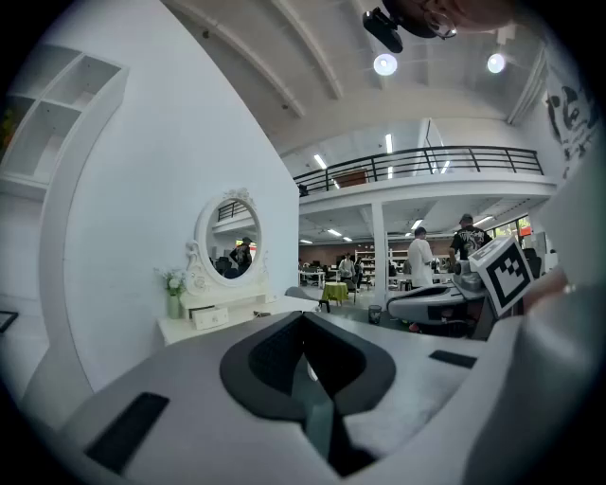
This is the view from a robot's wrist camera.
Can you see the vanity? yes
Tell me the distance from the viewpoint to point (292, 273). Report lengths in cm. approximately 160.3 cm
What's the as-the-crow-flies distance from point (367, 138) to point (220, 127) in cm? approximately 497.8 cm
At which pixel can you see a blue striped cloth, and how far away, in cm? blue striped cloth not found
